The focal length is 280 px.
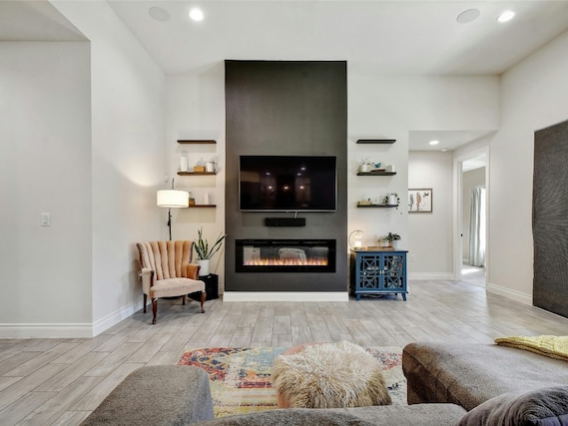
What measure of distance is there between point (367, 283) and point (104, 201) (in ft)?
11.4

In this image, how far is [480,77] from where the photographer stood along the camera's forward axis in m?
4.43

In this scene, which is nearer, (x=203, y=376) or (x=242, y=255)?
(x=203, y=376)

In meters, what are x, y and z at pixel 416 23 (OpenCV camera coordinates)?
(1.55, -2.22, 3.24)

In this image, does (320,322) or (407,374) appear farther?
(320,322)

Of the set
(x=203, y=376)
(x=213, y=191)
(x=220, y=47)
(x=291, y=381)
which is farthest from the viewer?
(x=213, y=191)

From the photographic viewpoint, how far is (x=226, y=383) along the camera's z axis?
73.4 inches

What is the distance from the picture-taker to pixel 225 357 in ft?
7.30

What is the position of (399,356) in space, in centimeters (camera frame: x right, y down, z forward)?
(93, 116, 223)

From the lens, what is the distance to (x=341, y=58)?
156 inches

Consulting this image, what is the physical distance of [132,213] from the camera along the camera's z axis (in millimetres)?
3370

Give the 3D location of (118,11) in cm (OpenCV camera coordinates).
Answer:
(-183, -222, 306)

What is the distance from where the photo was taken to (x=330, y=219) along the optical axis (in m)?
4.05

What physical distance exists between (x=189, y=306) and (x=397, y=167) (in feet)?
12.2

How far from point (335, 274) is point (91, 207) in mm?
3062

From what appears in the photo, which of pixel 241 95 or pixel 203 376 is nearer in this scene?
pixel 203 376

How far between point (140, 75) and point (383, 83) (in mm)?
3580

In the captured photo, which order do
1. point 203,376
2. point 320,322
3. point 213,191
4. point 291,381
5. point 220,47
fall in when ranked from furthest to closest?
point 213,191, point 220,47, point 320,322, point 291,381, point 203,376

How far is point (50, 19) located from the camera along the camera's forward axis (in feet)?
7.90

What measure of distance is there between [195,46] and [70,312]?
344cm

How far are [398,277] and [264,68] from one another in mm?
3643

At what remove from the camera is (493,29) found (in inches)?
131

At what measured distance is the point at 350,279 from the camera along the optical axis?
427cm
